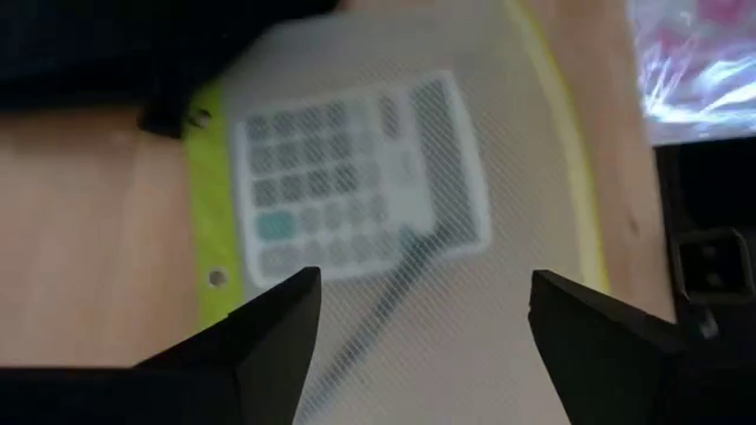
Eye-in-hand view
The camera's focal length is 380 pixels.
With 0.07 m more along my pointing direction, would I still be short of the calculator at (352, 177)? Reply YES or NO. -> YES
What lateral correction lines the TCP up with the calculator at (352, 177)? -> left: 30 mm
